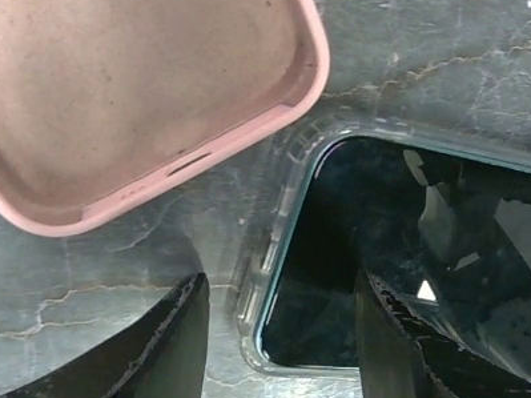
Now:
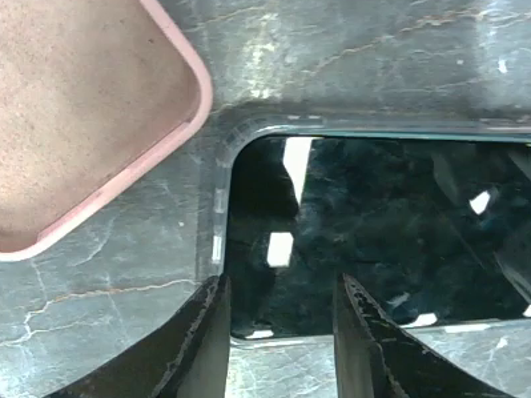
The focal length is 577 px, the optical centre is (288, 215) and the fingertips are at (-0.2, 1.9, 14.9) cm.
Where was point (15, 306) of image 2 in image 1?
[30, 291]
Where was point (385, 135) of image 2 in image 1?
[469, 156]
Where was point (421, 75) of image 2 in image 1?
[518, 99]
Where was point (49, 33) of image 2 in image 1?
out of view
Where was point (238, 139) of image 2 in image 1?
[321, 134]
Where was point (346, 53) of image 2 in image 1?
[455, 61]
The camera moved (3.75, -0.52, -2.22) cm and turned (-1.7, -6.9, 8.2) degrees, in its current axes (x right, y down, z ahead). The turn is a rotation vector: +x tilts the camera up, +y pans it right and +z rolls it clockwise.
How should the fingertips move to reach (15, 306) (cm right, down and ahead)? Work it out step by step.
Same point in image 1: (30, 291)
Lens distortion: small
Without the rotation = (30, 291) rotated by (1.7, 6.9, -8.2) degrees = (122, 300)
Disparity in x = 122 - 15 = 107 px
Pixels from centre = 122 - 288 = -166 px
Depth = (focal length * move right - pixels from centre * move ahead) / disparity = (577 * 3.75 - (-166) * (-2.22)) / 107 = (2163.75 - 368.52) / 107 = 1795.23 / 107 = 16.8 cm
Right of the camera = (x - centre x) * depth / focal length = (15 - 288) * 16.8 / 577 = -7.9 cm
Down from the camera = (y - centre y) * depth / focal length = (306 - 215) * 16.8 / 577 = 2.6 cm
Offset = (right, down, depth) - fingertips = (-7.9, 2.6, 16.8) - (-0.2, 1.9, 14.9) = (-7.7, 0.7, 1.9) cm
Between the fingers? no
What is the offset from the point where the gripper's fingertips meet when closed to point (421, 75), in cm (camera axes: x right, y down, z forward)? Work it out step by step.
Same point in image 1: (518, 99)
Lens distortion: small
Without the rotation = (518, 99) rotated by (1.7, 6.9, -8.2) degrees = (583, 35)
Disparity in x = 583 - 421 = 162 px
Pixels from centre = 583 - 288 = 295 px
Depth = (focal length * move right - pixels from centre * move ahead) / disparity = (577 * 3.75 - 295 * (-2.22)) / 162 = (2163.75 - (-654.9)) / 162 = 2818.65 / 162 = 17.4 cm
Right of the camera = (x - centre x) * depth / focal length = (421 - 288) * 17.4 / 577 = 4.0 cm
Down from the camera = (y - centre y) * depth / focal length = (75 - 215) * 17.4 / 577 = -4.2 cm
Offset = (right, down, depth) - fingertips = (4.0, -4.2, 17.4) - (-0.2, 1.9, 14.9) = (4.2, -6.1, 2.5) cm
Between the fingers? no
